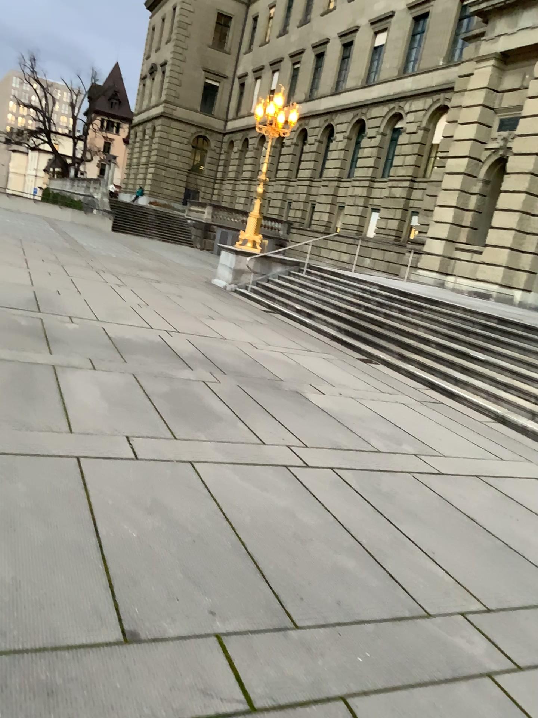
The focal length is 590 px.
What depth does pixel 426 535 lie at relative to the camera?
12.4 ft

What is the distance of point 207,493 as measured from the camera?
12.0ft

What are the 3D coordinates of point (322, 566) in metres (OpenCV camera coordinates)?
(0.28, 1.12, 3.11)

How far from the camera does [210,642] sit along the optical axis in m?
2.35

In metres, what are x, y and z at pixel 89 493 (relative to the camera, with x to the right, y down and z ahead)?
(-0.99, 0.79, 3.30)

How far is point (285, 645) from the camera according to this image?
2434 mm

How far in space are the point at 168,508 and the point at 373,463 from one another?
6.98ft

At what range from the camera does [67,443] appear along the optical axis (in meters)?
3.89

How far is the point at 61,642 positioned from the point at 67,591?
0.30m

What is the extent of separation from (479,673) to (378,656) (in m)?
0.45

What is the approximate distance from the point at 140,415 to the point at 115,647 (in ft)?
8.63

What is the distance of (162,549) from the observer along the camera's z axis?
2.91 m

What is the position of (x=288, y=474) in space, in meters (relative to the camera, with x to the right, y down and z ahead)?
(0.15, 0.89, 4.29)

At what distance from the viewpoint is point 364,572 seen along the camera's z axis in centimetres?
315

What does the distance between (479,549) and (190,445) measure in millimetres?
2081

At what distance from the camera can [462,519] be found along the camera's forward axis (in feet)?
13.8

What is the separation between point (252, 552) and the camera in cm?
308
